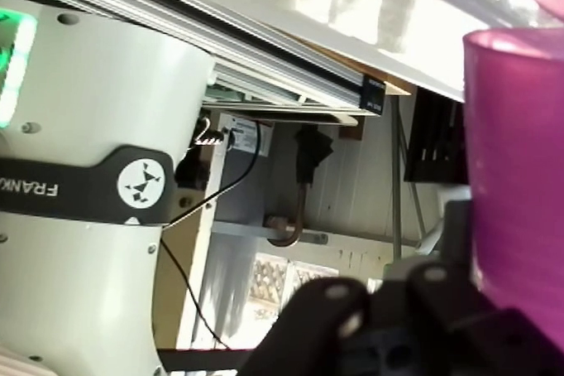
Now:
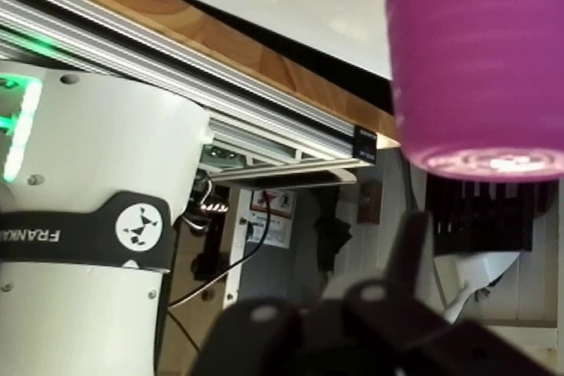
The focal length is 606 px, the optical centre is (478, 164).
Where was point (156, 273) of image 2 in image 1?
[156, 228]
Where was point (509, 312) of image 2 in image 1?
hidden
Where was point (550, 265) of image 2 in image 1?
hidden
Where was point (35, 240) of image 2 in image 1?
[31, 193]
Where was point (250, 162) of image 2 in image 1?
[249, 98]
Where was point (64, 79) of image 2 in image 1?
[61, 19]
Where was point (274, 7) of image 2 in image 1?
[337, 31]
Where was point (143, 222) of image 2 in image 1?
[146, 178]
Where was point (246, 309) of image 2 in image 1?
on the gripper
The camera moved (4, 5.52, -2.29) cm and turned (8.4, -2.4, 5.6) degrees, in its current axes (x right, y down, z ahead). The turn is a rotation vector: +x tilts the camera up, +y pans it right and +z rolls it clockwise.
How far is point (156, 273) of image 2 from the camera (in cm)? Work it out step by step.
In image 1: (156, 228)
Lens distortion: small
Without the rotation = (156, 228) rotated by (-8.4, 2.4, -5.6) degrees = (191, 348)
Parallax in y = 348 − 273 = 75 px
Pixels from centre = 348 − 164 = 184 px
Depth = (focal length × move down − pixels from centre × move ahead) ÷ parallax = (606 × 5.52 − 184 × (-2.29)) ÷ 75 = (3345.12 − (-421.36)) ÷ 75 = 3766.48 ÷ 75 = 50.2 cm
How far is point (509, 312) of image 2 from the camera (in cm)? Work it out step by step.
In image 1: hidden, so can't triangulate
Estimated depth ≈ 157.8 cm
